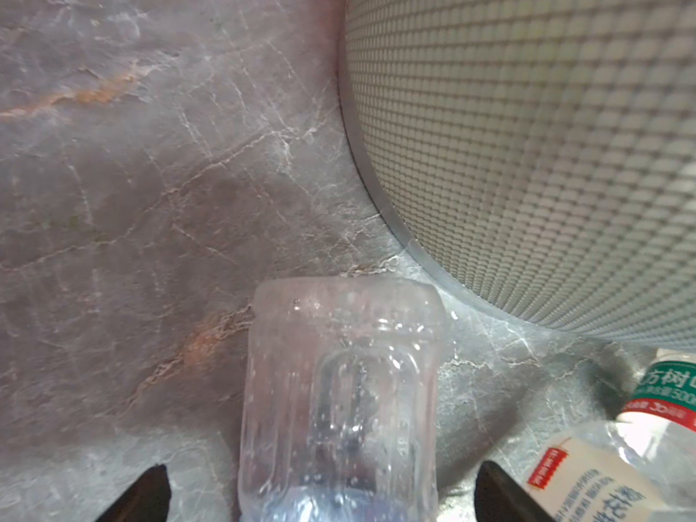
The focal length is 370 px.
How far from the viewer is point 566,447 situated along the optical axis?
0.152m

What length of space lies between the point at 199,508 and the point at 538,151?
15.4cm

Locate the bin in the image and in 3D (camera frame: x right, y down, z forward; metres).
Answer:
(597, 147), at (0.049, -0.021, 0.078)

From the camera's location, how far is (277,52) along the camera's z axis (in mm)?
160

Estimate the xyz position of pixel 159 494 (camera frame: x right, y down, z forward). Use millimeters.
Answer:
(-45, 53, 84)

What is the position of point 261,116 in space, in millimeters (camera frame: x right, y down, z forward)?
(-37, -56, 155)

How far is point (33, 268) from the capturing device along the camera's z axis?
0.127 meters

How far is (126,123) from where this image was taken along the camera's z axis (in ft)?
0.461

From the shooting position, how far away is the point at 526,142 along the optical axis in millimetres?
89

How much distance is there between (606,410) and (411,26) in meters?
0.182

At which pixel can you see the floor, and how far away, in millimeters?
(28, 204), 129 millimeters

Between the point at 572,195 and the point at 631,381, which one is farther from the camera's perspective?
the point at 631,381

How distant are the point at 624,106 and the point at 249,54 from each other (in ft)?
0.450

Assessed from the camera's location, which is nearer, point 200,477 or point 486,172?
point 486,172

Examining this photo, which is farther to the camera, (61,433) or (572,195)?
(61,433)

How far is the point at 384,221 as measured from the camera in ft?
0.536

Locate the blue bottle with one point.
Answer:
(341, 392)

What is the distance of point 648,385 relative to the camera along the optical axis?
0.529 feet

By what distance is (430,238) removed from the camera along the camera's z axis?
0.139 meters

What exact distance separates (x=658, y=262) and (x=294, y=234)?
0.370 ft
